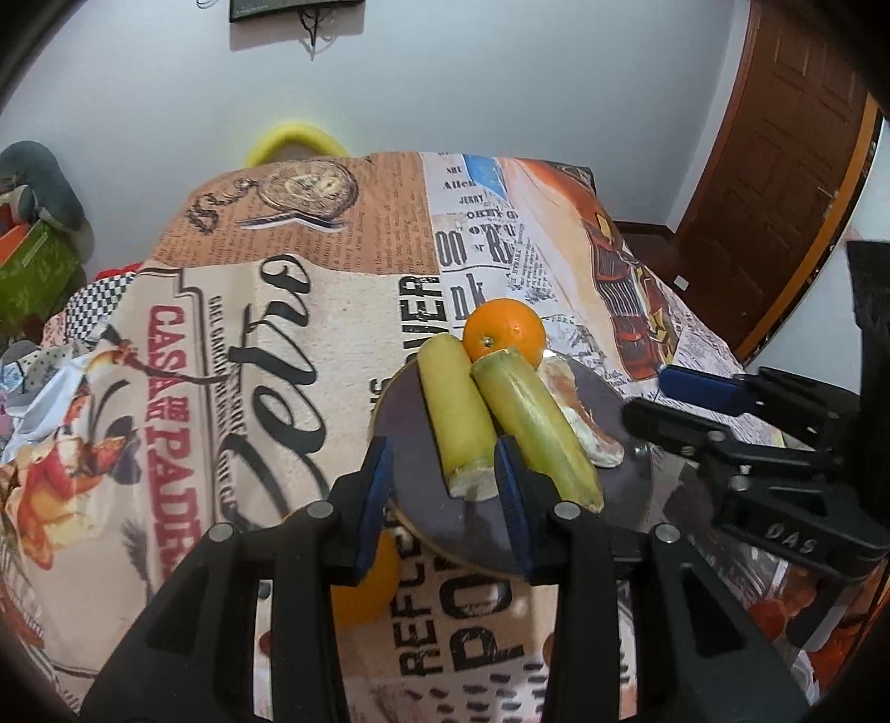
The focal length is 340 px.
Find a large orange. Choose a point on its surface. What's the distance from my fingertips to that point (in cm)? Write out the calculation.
Where the fingertips would meet: pixel (445, 448), depth: about 13.1 cm
Large orange: pixel (502, 322), depth: about 23.2 cm
Ahead = object depth - fingertip depth = 23.2 - 13.1 = 10.1 cm
Right of the fingertips: about 3.8 cm
Down from the fingertips: about -5.9 cm
Distance = sqrt(ahead^2 + right^2 + down^2) = sqrt(10.1^2 + 3.8^2 + (-5.9)^2) = 12.3 cm
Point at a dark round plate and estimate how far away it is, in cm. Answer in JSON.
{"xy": [461, 530], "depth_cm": 16.8}
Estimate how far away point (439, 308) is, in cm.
31.2
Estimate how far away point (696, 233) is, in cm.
154.9
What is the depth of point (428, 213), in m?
0.39
